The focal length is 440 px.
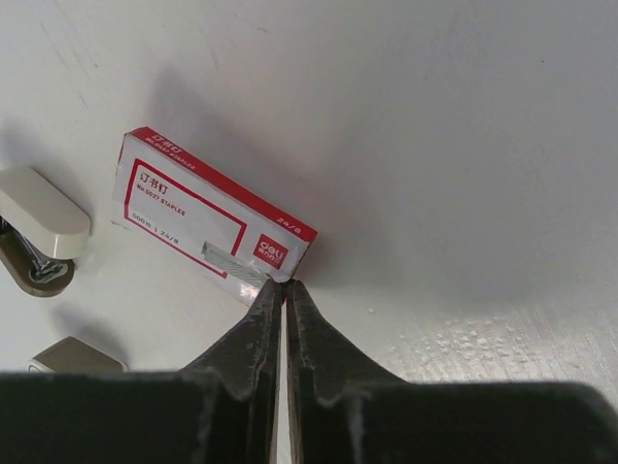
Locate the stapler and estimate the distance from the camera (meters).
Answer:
(34, 228), 0.194 meters

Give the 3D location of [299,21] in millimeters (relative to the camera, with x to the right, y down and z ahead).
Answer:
(-3, -58, 123)

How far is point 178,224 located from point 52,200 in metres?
0.094

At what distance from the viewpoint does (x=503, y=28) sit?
100 mm

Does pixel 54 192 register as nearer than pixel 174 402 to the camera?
No

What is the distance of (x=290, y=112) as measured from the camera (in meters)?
0.134

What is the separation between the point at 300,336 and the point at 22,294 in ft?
0.862

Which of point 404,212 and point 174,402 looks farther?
point 404,212

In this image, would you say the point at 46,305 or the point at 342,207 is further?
the point at 46,305

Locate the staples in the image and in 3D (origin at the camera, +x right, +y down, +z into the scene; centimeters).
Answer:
[232, 265], at (-2.6, 1.1, 15.0)

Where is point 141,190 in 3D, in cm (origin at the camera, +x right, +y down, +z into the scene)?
(-5.8, -1.4, 15.0)

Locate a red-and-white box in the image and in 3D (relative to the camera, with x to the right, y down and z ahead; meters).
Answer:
(199, 210), at (-0.037, -0.007, 0.146)

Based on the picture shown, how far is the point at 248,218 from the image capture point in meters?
0.140

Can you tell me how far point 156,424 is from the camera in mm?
31

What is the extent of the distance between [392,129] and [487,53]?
0.028 meters

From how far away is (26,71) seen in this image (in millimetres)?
195

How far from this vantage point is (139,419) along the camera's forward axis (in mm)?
31

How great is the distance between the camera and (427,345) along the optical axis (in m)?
0.137

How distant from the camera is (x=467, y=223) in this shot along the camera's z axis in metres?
0.118

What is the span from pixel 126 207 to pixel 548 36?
135 mm
